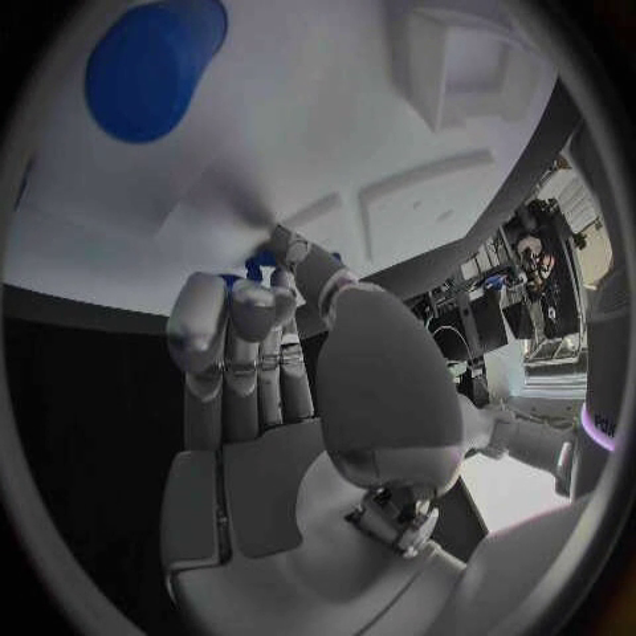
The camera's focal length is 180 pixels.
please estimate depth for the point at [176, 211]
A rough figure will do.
Roughly 8 cm

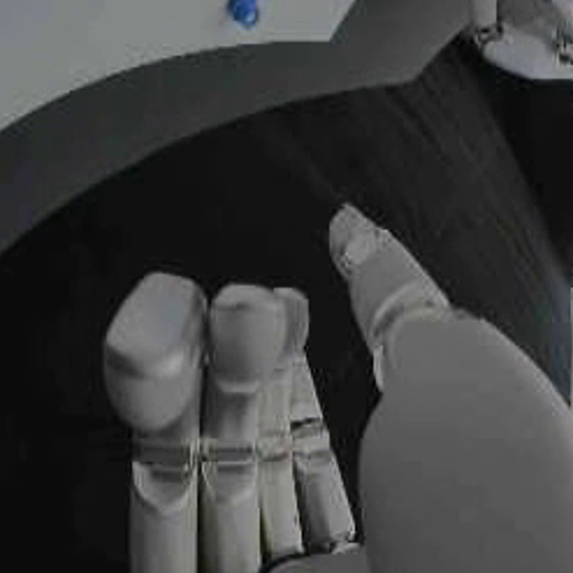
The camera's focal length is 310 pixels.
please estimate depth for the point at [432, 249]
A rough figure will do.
Roughly 116 cm

